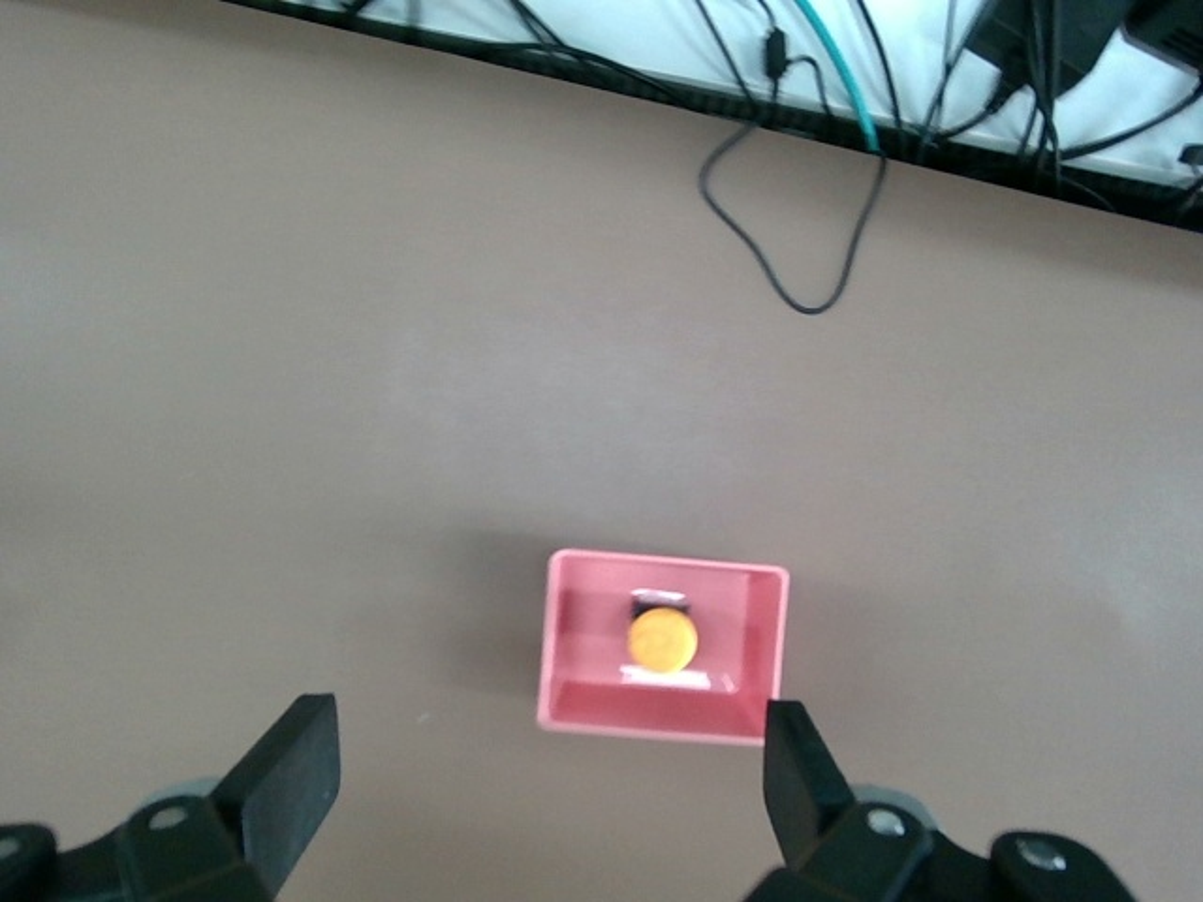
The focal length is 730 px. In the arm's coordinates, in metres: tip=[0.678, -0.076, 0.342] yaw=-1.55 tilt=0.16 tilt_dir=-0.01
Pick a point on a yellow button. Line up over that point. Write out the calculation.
Yellow button: pixel (662, 639)
Where the gripper would land: (584, 563)
Error right in the image ≈ 0.047 m
Error up in the image ≈ -0.038 m
Image right, in the arm's axes = (cos(yaw), sin(yaw)) = (cos(-1.55), sin(-1.55)) = (0.021, -1.000)
Image up, in the arm's axes = (-sin(yaw), cos(yaw)) = (1.000, 0.021)
Move = error right * image right + error up * image up = 0.047 * (0.021, -1.000) + (-0.038) * (1.000, 0.021) = (-0.037, -0.048) m
Target = tip + move = (0.678, -0.076) + (-0.037, -0.048) = (0.641, -0.124) m
Length of the move = sqrt((-0.037)^2 + (-0.048)^2) = 0.061 m
Already lined up (within 0.02 m)? 0.061 >= 0.02, so no
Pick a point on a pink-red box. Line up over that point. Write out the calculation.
Pink-red box: pixel (594, 690)
Where the gripper would land: (584, 563)
Error right in the image ≈ 0.006 m
Error up in the image ≈ -0.086 m
Image right, in the arm's axes = (cos(yaw), sin(yaw)) = (cos(-1.55), sin(-1.55)) = (0.021, -1.000)
Image up, in the arm's axes = (-sin(yaw), cos(yaw)) = (1.000, 0.021)
Move = error right * image right + error up * image up = 0.006 * (0.021, -1.000) + (-0.086) * (1.000, 0.021) = (-0.086, -0.008) m
Target = tip + move = (0.678, -0.076) + (-0.086, -0.008) = (0.592, -0.084) m
Length of the move = sqrt((-0.086)^2 + (-0.008)^2) = 0.086 m
Already lined up (within 0.02 m)? 0.086 >= 0.02, so no
